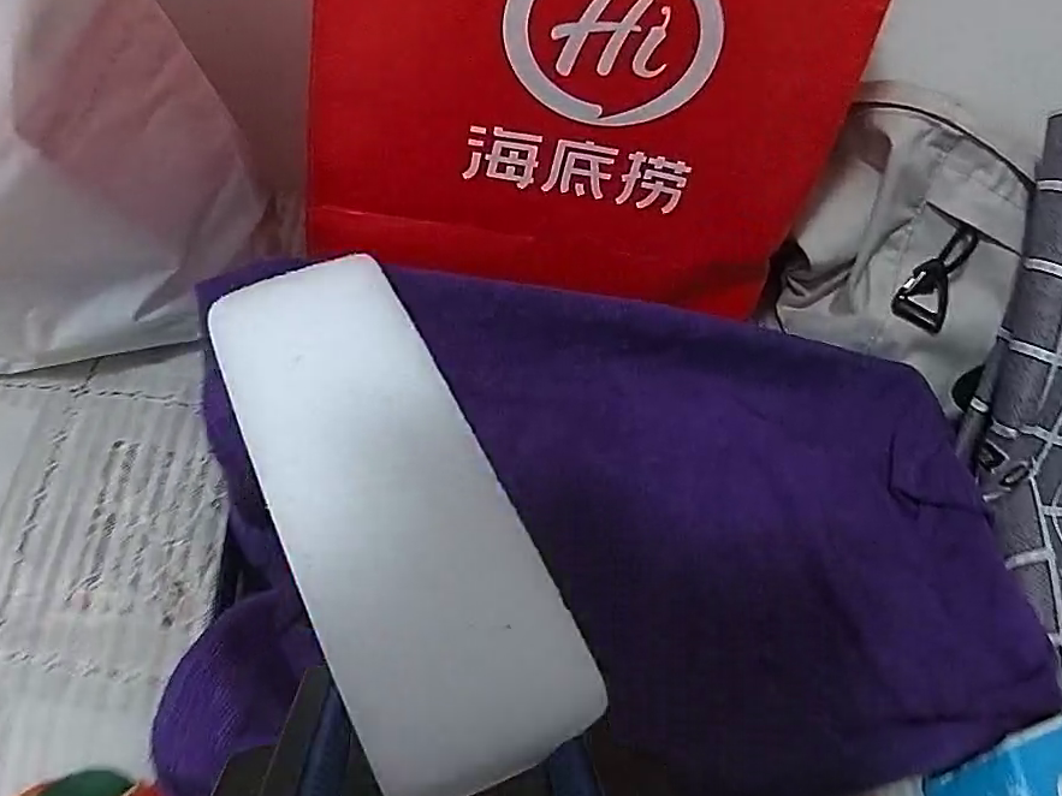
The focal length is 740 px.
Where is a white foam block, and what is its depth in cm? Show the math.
Pixel: (398, 534)
Endpoints: (291, 571), (498, 480)
Size in pixels = sqrt((498 - 291)^2 + (571 - 480)^2) = 226 px
Physical size ≈ 3.0 cm
Depth = focal length * physical size / size in pixels = 740 * 3.0 / 226 = 9.8 cm
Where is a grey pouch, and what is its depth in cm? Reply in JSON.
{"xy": [902, 231], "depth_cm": 31.8}
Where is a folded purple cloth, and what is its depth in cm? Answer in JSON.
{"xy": [721, 534], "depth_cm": 29.5}
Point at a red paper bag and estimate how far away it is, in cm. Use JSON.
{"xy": [603, 27], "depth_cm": 23.1}
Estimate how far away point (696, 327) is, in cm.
32.7
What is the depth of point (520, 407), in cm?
31.6
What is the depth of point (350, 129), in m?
0.27
